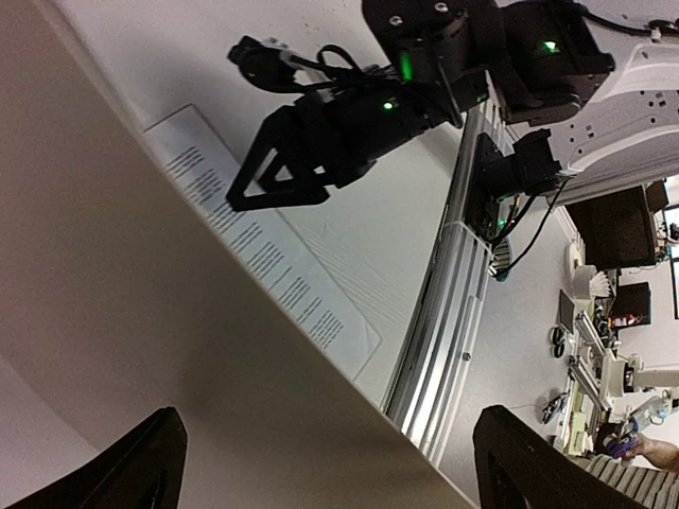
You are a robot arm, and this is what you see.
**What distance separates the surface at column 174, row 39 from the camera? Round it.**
30 centimetres

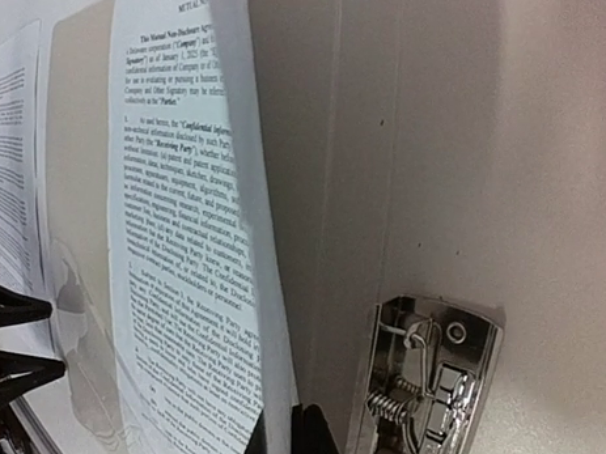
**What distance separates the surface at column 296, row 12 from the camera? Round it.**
13 centimetres

